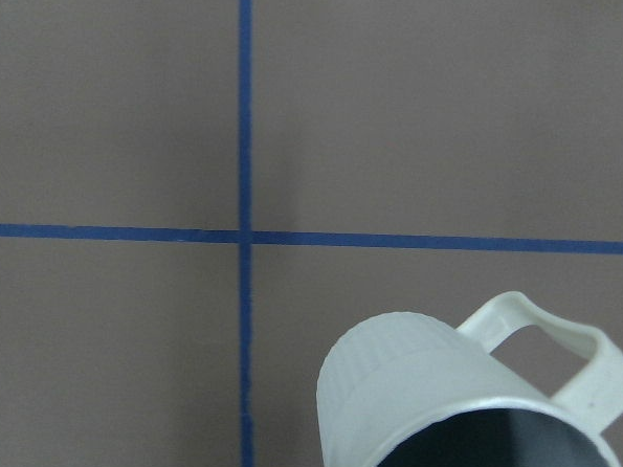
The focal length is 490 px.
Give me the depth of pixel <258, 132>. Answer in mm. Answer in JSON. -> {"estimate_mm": 375}
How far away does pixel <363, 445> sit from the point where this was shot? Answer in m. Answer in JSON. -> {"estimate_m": 0.134}
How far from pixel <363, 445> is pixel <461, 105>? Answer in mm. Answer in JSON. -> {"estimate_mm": 309}
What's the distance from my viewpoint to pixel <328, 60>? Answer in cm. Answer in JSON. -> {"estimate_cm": 37.7}
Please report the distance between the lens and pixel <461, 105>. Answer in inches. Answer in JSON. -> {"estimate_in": 14.9}
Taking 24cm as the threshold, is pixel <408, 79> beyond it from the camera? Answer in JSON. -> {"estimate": true}
